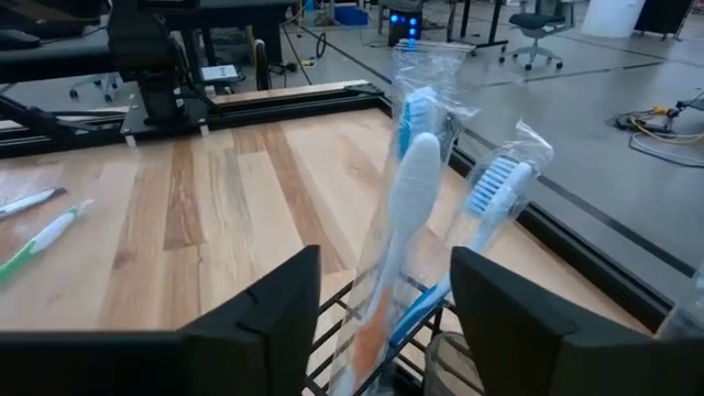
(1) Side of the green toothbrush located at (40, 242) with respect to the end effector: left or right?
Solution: Left
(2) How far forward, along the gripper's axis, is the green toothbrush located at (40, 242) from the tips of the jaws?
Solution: 8.3 inches
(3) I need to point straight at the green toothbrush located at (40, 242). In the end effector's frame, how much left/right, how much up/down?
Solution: 12.4 inches to the left / 4.1 inches down
